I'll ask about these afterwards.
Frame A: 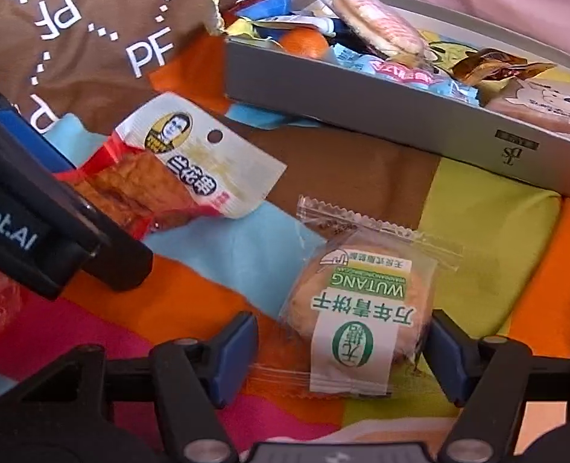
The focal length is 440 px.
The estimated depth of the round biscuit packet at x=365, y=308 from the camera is 123 mm.
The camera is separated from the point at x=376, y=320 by 121 mm.
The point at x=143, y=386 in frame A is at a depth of 89 mm.
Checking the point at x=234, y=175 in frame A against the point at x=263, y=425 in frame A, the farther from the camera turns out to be the point at x=234, y=175 in frame A.
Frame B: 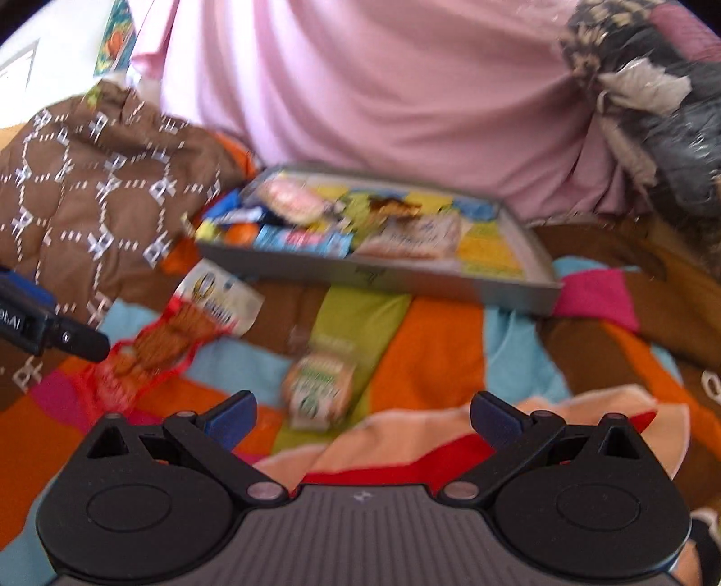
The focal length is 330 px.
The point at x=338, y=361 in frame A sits 120 mm from the camera.
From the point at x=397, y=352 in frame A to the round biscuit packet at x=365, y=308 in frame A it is 16 mm.
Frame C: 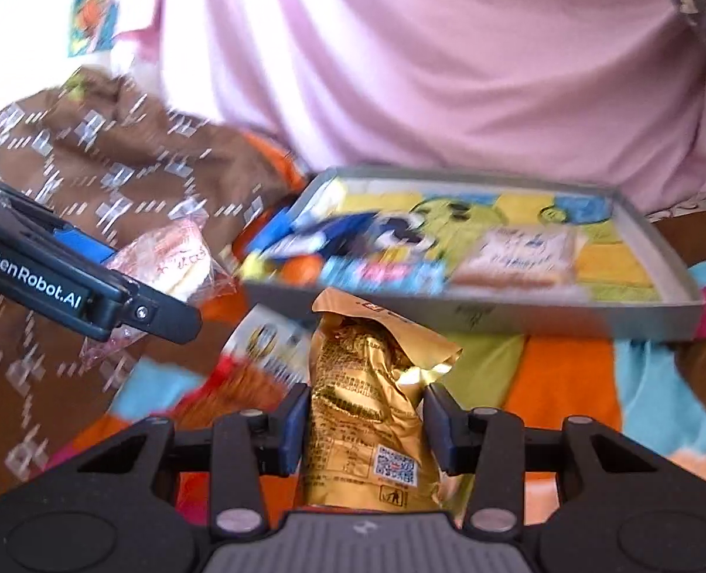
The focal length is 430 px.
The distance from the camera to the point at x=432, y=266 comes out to 316 mm.
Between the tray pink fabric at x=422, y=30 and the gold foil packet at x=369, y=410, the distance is 503 mm.
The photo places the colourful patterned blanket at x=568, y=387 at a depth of 246 mm.
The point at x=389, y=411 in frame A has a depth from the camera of 141 mm.
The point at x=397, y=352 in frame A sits 119 mm from the camera.
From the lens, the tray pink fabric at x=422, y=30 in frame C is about 470 mm away.
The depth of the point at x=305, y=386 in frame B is 217 mm.
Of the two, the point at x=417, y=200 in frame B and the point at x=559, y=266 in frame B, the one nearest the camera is the point at x=559, y=266 in frame B.
